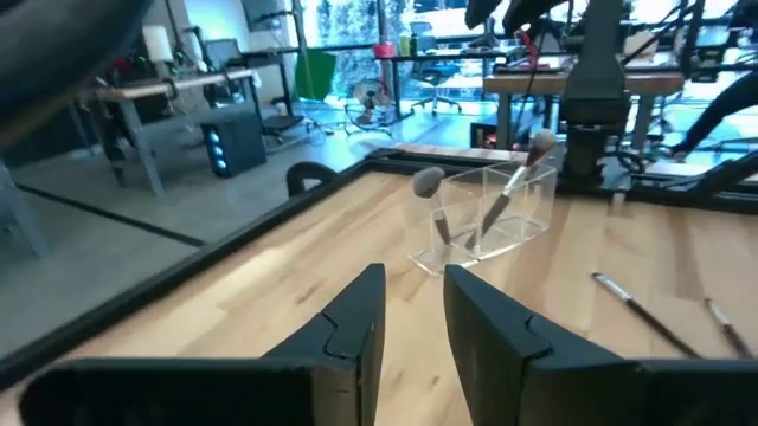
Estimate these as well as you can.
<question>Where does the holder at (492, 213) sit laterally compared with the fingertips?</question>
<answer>right: 4.5 inches</answer>
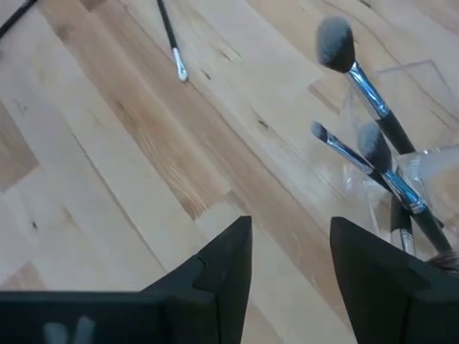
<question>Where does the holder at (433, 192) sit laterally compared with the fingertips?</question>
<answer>right: 4.9 inches</answer>
